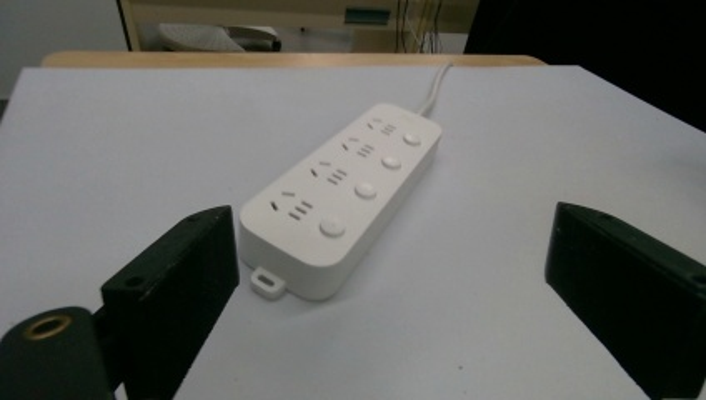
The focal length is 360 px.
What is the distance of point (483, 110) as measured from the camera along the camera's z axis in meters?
0.437

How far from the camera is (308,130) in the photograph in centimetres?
33.8

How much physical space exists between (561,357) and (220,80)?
381 millimetres

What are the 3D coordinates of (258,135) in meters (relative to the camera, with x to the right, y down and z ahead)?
(-0.083, -0.057, 0.319)

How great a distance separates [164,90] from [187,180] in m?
0.140

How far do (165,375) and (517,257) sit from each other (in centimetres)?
24.7

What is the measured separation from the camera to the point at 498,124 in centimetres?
41.8

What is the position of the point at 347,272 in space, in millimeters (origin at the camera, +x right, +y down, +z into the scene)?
(-4, 42, 212)

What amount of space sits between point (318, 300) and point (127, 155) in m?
0.188

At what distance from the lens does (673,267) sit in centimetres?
6.5

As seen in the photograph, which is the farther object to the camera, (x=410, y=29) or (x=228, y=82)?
(x=410, y=29)

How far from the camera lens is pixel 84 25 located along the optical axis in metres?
1.146

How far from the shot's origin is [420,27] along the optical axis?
1.666m

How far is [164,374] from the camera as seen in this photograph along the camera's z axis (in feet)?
0.222

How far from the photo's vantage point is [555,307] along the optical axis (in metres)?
0.231

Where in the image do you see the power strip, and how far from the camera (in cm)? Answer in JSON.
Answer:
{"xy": [347, 192], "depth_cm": 23.6}

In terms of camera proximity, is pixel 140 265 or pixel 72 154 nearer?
pixel 140 265

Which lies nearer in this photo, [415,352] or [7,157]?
[415,352]
